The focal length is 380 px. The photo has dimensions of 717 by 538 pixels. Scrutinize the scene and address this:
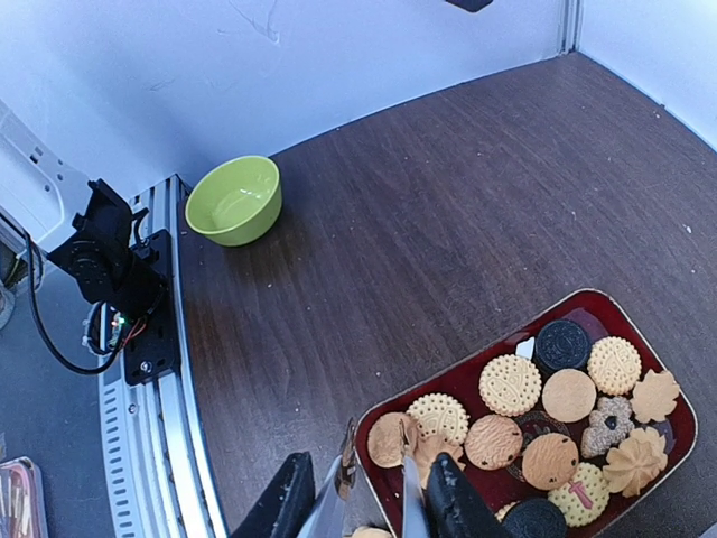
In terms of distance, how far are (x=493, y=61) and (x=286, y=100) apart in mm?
358

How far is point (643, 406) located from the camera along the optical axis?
8.66 inches

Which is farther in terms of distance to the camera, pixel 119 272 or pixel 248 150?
pixel 248 150

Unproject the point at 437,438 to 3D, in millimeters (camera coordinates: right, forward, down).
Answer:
(52, 246, 122)

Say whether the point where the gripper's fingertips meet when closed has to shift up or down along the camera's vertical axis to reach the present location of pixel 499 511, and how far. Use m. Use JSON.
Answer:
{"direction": "down", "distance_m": 0.116}

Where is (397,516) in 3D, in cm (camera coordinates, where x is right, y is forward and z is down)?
(2.3, 22.7, 17.6)

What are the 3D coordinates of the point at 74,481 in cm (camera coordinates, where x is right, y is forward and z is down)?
(-31.1, 27.8, 23.1)

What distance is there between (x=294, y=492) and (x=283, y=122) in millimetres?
537

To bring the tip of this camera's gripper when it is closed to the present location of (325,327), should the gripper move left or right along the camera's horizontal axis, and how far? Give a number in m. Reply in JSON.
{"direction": "left", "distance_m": 0.036}

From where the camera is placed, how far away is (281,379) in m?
0.313

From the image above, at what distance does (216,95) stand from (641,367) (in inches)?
22.41

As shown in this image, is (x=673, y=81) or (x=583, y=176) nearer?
(x=583, y=176)

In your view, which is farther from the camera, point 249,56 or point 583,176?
point 249,56

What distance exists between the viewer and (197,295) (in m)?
0.383

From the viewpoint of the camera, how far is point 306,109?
0.526 metres

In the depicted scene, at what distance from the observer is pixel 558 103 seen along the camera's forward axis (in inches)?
17.65

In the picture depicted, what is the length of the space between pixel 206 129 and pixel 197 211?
16.5cm

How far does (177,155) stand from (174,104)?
8.3cm

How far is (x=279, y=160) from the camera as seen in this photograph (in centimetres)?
48.0

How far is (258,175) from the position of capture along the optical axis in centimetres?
41.9

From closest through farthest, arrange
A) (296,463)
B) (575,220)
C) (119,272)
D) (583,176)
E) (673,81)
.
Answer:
(296,463) < (119,272) < (575,220) < (583,176) < (673,81)

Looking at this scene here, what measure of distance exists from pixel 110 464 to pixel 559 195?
54.2 centimetres

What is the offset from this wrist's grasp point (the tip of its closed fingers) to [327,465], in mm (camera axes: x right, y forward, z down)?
(-30, 173, 99)

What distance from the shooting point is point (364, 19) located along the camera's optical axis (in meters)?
0.447

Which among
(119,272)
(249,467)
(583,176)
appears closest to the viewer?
(249,467)

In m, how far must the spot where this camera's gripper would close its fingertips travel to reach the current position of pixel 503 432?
0.194

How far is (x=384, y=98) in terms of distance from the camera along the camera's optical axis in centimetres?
55.8
